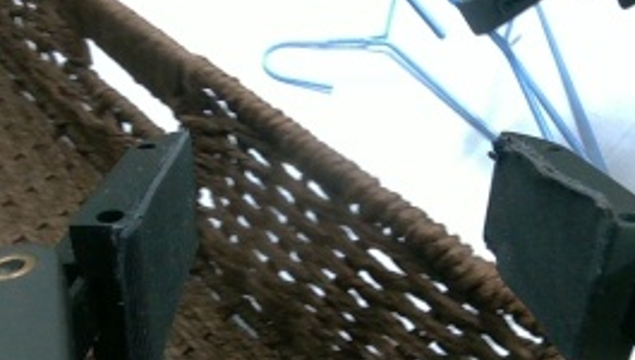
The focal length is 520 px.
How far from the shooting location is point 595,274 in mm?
80

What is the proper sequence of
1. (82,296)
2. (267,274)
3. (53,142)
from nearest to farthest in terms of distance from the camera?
1. (82,296)
2. (267,274)
3. (53,142)

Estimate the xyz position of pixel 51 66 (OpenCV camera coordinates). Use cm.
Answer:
(-13.5, -5.7, 26.4)

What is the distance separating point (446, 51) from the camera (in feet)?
1.355

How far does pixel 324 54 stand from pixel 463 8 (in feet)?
0.423

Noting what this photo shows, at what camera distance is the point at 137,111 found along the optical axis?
0.233 m

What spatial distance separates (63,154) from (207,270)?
4.47 inches

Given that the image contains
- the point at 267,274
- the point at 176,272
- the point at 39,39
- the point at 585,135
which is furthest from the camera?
the point at 585,135

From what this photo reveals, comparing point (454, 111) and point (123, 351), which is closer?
point (123, 351)

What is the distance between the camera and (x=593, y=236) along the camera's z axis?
0.081 metres

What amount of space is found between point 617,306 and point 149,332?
7.5 centimetres

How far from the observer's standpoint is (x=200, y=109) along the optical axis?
0.608 ft

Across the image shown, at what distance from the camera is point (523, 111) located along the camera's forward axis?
372 mm

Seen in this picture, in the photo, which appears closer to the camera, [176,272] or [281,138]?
[176,272]

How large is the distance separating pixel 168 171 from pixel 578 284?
73 mm

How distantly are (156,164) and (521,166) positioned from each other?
70 mm

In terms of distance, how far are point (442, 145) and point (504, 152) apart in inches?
9.18

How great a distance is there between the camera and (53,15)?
23.7 cm

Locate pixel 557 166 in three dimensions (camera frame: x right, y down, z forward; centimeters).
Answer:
(4.4, -0.2, 9.7)

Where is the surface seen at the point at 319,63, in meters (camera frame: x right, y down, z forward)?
(0.001, -0.083, 0.381)

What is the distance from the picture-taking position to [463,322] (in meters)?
0.135

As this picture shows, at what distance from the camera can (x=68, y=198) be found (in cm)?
26.7
